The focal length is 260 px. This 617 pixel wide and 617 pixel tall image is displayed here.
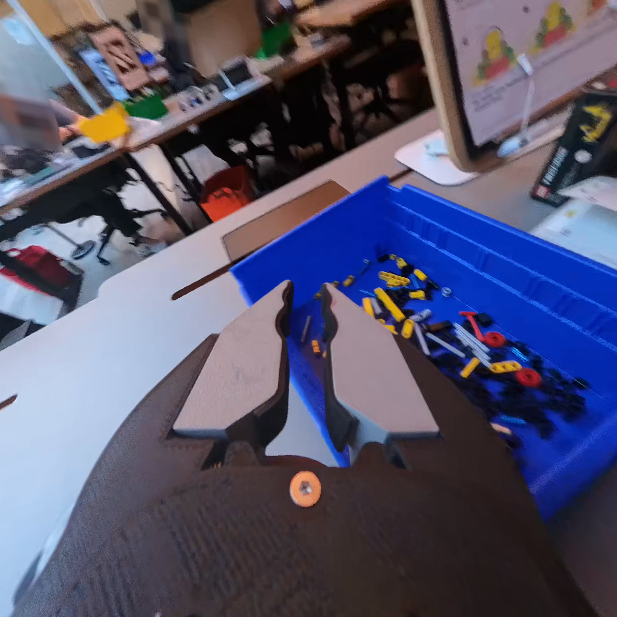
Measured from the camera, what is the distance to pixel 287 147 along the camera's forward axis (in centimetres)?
211.4

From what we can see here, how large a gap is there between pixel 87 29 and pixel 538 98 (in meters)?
2.31

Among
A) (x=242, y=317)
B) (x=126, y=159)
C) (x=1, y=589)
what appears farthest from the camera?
(x=126, y=159)

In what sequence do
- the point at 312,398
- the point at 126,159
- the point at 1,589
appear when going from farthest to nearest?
1. the point at 126,159
2. the point at 1,589
3. the point at 312,398

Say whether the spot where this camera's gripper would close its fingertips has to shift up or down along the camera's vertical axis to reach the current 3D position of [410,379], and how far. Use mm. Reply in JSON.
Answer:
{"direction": "down", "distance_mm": 36}

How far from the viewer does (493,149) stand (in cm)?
32.4

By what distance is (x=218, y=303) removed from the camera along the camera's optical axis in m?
0.41

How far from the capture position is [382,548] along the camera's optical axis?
1.68 inches

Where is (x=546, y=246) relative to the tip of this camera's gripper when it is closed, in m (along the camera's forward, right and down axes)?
(0.039, 0.176, -0.031)

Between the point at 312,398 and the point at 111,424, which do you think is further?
the point at 111,424

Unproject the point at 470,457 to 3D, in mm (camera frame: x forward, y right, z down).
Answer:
(58, 37, 34)

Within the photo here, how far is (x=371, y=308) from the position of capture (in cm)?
31.3

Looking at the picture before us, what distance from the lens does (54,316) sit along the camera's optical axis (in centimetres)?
190.4

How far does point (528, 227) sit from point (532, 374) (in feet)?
0.68

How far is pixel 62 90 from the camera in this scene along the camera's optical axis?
4295mm

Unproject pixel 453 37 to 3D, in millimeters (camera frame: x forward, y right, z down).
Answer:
(273, 153, -286)

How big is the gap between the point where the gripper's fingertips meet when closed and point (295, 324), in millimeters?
191

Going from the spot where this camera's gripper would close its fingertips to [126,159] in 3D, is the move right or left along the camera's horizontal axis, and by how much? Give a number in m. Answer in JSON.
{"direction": "left", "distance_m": 0.982}

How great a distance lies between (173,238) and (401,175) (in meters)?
2.05

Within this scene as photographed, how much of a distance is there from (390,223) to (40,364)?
2.133 ft

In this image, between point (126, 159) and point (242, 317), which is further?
point (126, 159)

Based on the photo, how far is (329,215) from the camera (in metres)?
0.30

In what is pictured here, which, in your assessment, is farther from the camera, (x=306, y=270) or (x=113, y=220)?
(x=113, y=220)

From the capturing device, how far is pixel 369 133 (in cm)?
212.6

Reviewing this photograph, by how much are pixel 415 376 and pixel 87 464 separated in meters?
0.41

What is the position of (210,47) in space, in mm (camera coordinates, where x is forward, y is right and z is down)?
(1175, -444, -1184)

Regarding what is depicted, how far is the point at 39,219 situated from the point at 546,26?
2.04m
